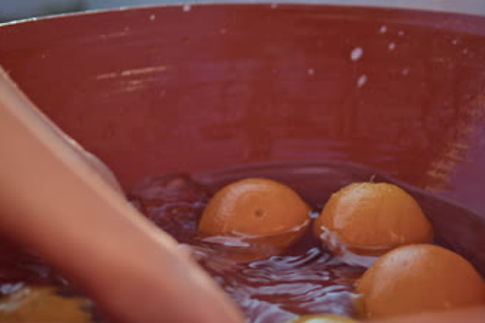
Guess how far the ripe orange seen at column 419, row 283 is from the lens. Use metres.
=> 0.535 m
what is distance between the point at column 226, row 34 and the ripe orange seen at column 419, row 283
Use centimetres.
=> 27.3 cm
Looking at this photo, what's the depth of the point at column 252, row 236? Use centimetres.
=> 63.5 cm
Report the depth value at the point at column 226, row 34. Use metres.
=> 0.714 m
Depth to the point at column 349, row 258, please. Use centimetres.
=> 61.5 cm
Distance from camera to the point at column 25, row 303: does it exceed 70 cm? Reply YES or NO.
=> NO
